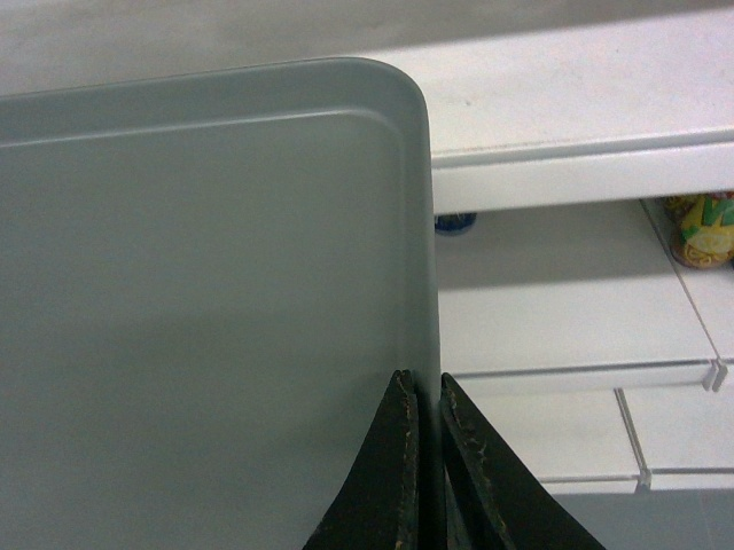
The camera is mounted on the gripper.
**For the tray @ <208, 287> and pixel <305, 31>, whose distance to the camera is larger? Tell me briefly.**
That would be pixel <305, 31>.

**Does the gap between the lens and pixel <40, 218> exceed 6 centimetres? (yes/no)**
Yes

**Nearer to camera: pixel <193, 295>, or pixel <423, 364>? Tell me briefly.**
Going with pixel <423, 364>.

**What depth does the camera see pixel <693, 331> at? Tell me briefly.**
It's 50.4 centimetres away.

**In this picture, how far from the camera is pixel <264, 279>? Tell me briefly.**
Around 13.1 centimetres.

